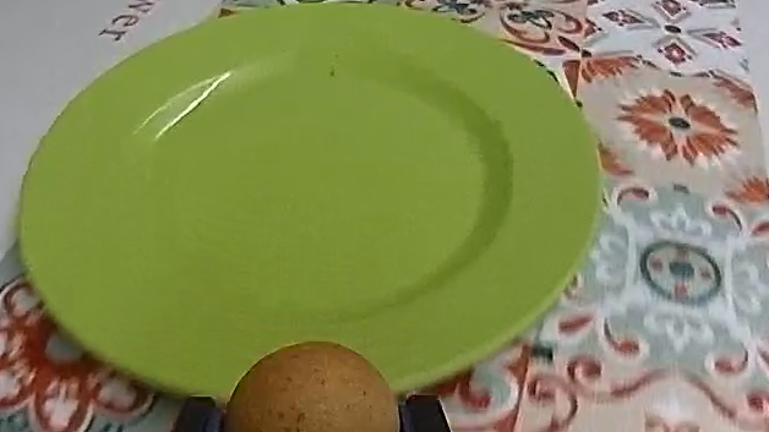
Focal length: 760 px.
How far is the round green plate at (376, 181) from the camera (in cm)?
27.8
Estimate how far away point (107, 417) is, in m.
0.227
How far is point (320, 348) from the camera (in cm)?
11.5
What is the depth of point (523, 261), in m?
0.239
